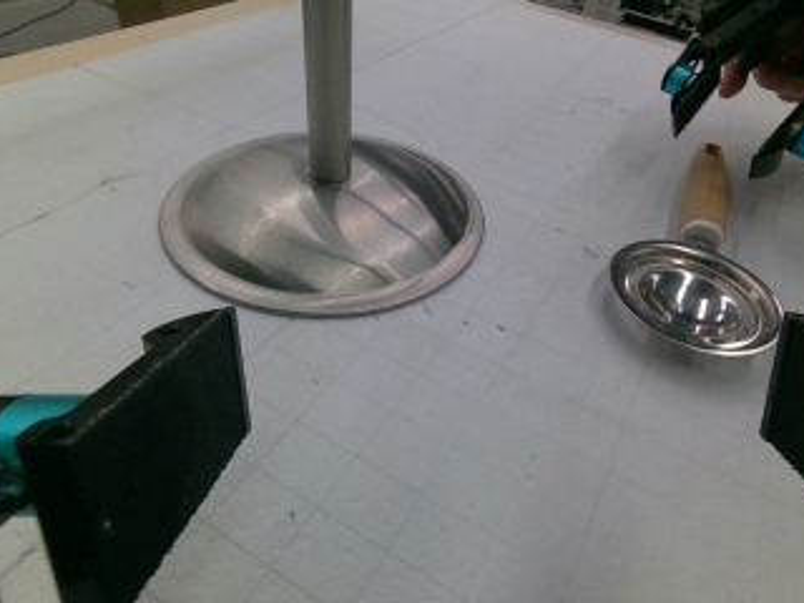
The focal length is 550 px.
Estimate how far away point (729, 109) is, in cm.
43.8
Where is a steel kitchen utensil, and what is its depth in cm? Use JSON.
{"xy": [687, 292], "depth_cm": 24.1}
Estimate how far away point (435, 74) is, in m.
0.411
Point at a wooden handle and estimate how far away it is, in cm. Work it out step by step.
Pixel: (707, 192)
Opposite edges: (685, 193), (730, 199)
Span in the image = √((730 - 685)² + (199 - 193)²) = 45 px
True span ≈ 2.2 cm
Depth = focal length · true span / span in the image = 550 · 2.2 / 45 = 26.9 cm
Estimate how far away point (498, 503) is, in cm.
16.3
